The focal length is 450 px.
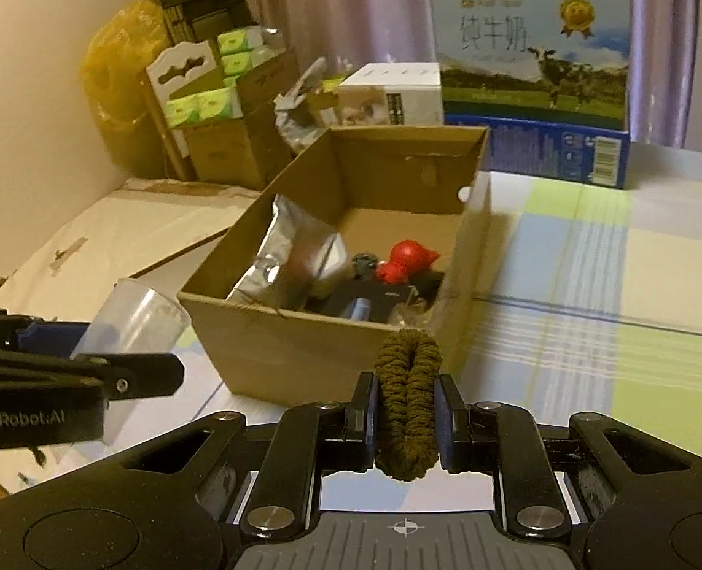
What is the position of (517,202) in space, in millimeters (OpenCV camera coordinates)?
(227, -114, 591)

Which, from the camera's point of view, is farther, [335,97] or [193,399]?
[335,97]

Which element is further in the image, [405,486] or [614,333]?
[614,333]

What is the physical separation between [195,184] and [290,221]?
1.09 m

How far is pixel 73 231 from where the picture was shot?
4.599ft

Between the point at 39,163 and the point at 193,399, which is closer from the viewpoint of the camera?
the point at 193,399

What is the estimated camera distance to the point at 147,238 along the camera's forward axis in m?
1.22

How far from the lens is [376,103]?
0.68m

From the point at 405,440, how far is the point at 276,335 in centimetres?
23.5

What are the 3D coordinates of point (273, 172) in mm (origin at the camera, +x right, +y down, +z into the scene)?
(-238, -339, 1343)

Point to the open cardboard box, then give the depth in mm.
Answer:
[308, 348], 334 mm

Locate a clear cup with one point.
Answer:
[139, 321]

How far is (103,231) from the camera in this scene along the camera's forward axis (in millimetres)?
1332

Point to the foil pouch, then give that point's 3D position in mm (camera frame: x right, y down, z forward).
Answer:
[284,262], at (-63, -20, 424)

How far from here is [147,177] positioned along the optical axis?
1570 mm

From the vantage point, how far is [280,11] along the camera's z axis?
161.5 cm

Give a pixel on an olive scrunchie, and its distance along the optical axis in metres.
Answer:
(408, 397), 0.122 metres

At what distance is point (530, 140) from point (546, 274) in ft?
0.76

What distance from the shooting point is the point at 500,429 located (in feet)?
0.27

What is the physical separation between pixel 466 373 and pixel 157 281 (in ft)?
2.59

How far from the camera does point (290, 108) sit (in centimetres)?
121.1
